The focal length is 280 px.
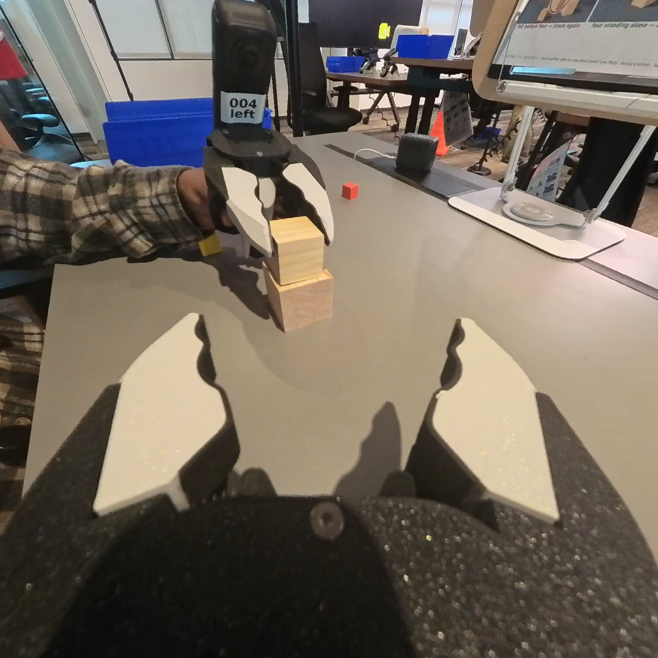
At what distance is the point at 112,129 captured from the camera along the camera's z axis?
1.422 feet

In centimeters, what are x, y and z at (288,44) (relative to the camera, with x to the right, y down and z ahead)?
(-16.6, -114.9, 111.6)

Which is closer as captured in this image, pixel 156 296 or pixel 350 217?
pixel 156 296

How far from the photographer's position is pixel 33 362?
0.970 ft

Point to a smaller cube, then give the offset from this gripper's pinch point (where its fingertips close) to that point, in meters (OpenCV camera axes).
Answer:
(299,256), offset (-0.024, -0.049, 0.080)

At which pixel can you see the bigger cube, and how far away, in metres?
(302, 302), 0.251 metres

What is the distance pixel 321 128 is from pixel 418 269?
2526mm

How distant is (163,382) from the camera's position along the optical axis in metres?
0.082

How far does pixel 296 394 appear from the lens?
220 millimetres

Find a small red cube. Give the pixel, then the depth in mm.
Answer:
[350, 190], 483 mm

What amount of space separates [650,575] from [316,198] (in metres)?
0.254

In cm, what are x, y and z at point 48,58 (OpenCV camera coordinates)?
(-305.7, -295.2, 300.9)

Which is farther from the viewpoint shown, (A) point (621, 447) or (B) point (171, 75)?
(B) point (171, 75)

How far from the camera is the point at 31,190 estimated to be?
0.293 meters

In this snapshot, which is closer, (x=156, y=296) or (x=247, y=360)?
(x=247, y=360)

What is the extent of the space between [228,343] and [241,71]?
0.726 ft

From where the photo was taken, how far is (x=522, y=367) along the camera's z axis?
0.795 feet

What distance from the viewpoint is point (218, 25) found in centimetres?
19.0

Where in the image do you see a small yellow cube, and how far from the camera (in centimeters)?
[209,245], 34.9 centimeters

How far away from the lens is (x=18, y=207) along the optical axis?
296 millimetres

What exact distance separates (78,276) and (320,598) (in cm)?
41.8

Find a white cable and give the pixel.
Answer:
(371, 150)

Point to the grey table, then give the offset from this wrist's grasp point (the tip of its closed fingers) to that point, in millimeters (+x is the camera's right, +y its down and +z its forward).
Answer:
(409, 320), offset (82, 1, 138)
